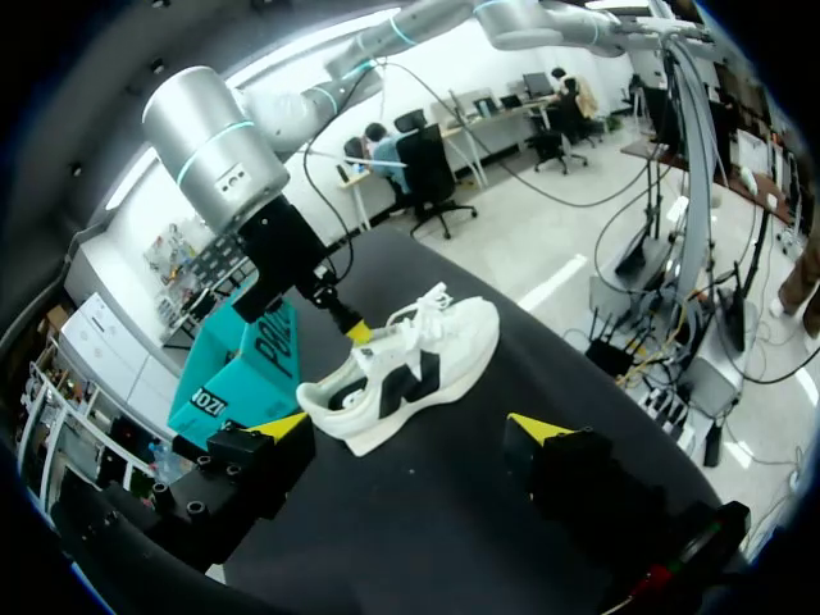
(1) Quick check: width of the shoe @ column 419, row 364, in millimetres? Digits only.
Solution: 120
